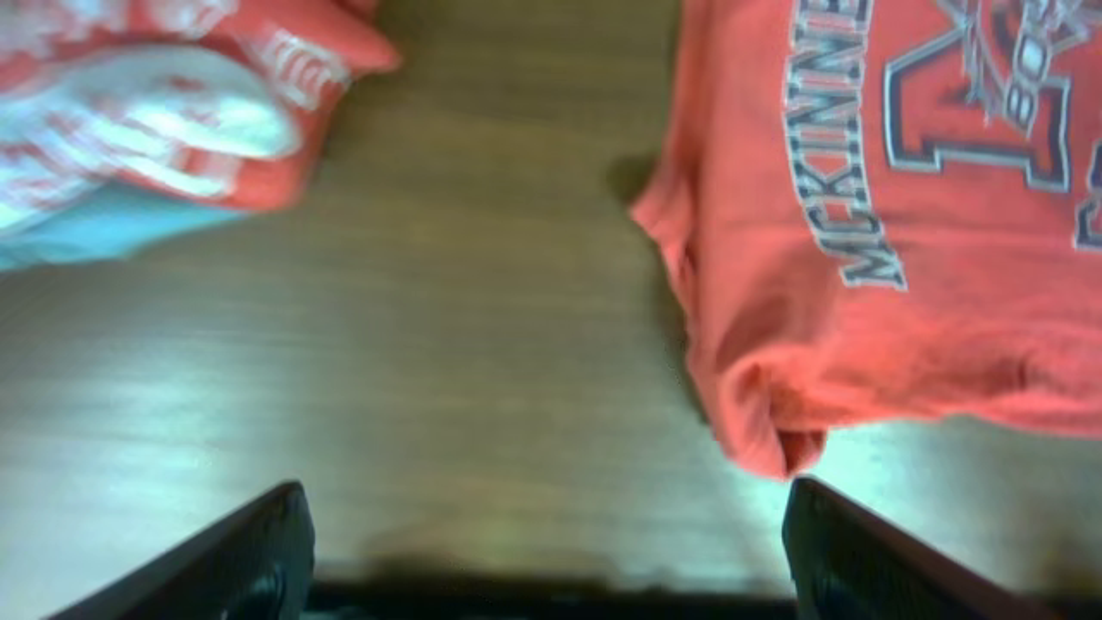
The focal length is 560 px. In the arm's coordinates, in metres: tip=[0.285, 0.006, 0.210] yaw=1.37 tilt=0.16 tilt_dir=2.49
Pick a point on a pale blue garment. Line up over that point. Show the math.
Pale blue garment: pixel (128, 216)
Where the gripper would land: (524, 245)
Offset right in the picture ≈ -0.165 m
Offset up in the picture ≈ 0.027 m
Picture right, in the arm's axes = (cos(yaw), sin(yaw)) = (cos(1.37), sin(1.37)) = (0.199, 0.980)
Picture up, in the arm's axes = (-sin(yaw), cos(yaw)) = (-0.980, 0.199)
Move = offset right × picture right + offset up × picture up = -0.165 × (0.199, 0.980) + 0.027 × (-0.980, 0.199) = (-0.059, -0.156) m
New position = tip + move = (0.285, 0.006) + (-0.059, -0.156) = (0.226, -0.150) m
Distance to move = √((-0.059)² + (-0.156)²) = 0.167 m
Lined up before the move (within 0.02 m)? 0.167 ≥ 0.02, so no
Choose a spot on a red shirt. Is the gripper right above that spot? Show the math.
Red shirt: pixel (870, 205)
Where the gripper would land: (524, 245)
Offset right in the picture ≈ 0.194 m
Offset up in the picture ≈ 0.023 m
Picture right, in the arm's axes = (cos(yaw), sin(yaw)) = (cos(1.37), sin(1.37)) = (0.199, 0.980)
Picture up, in the arm's axes = (-sin(yaw), cos(yaw)) = (-0.980, 0.199)
Move = offset right × picture right + offset up × picture up = 0.194 × (0.199, 0.980) + 0.023 × (-0.980, 0.199) = (0.016, 0.195) m
New position = tip + move = (0.285, 0.006) + (0.016, 0.195) = (0.301, 0.201) m
Distance to move = √(0.016² + 0.195²) = 0.196 m
Lined up (within 0.02 m)? 0.196 ≥ 0.02, so no
